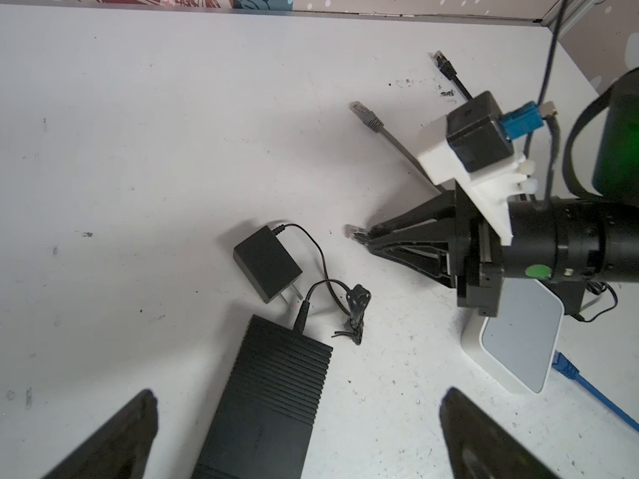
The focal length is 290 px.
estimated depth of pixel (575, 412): 29 cm
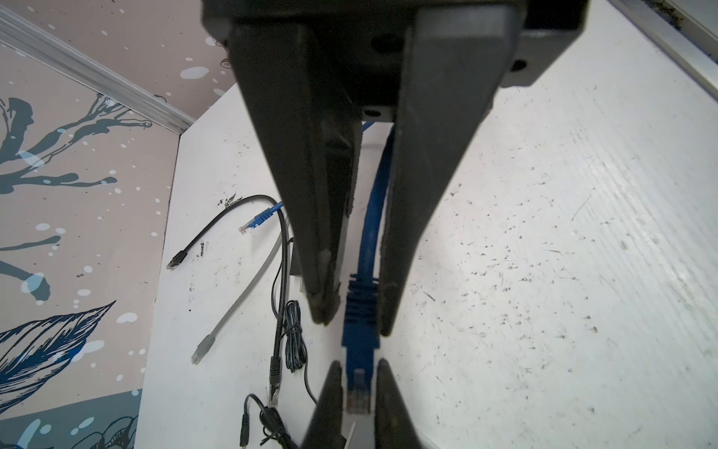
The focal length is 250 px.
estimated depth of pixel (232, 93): 54 cm
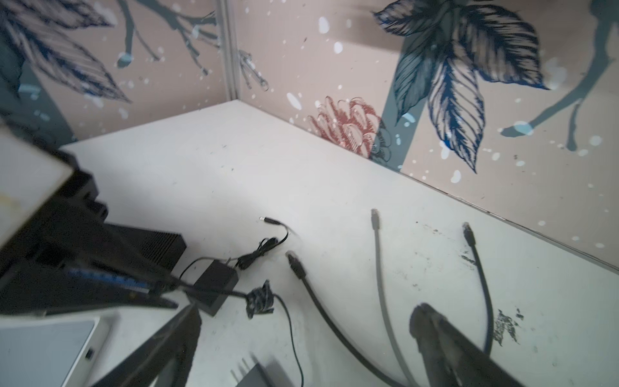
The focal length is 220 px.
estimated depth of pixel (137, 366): 6 cm
